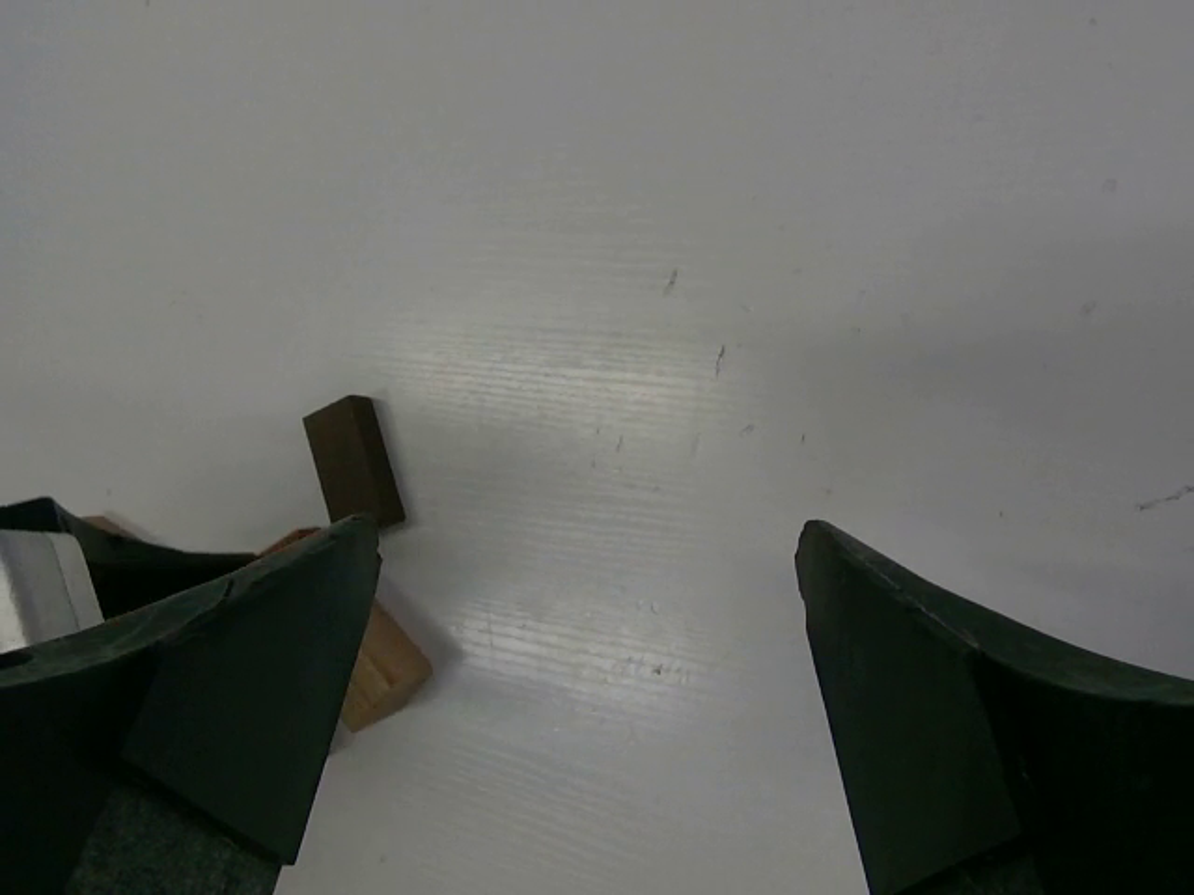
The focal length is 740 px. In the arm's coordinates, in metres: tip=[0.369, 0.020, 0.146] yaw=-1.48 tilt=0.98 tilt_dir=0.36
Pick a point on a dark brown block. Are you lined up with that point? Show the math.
Dark brown block: at (346, 442)
Spot straight below the gripper: (735, 511)
Error right in the picture ≈ -0.168 m
Error up in the picture ≈ 0.028 m
Picture right, in the arm's axes = (cos(yaw), sin(yaw)) = (cos(-1.48), sin(-1.48)) = (0.091, -0.996)
Picture up, in the arm's axes = (-sin(yaw), cos(yaw)) = (0.996, 0.091)
Move = error right × picture right + error up × picture up = -0.168 × (0.091, -0.996) + 0.028 × (0.996, 0.091) = (0.013, 0.170) m
New position = tip + move = (0.369, 0.020) + (0.013, 0.170) = (0.382, 0.190) m
Distance to move = √(0.013² + 0.170²) = 0.170 m
Lined up (within 0.02 m)? 0.170 ≥ 0.02, so no
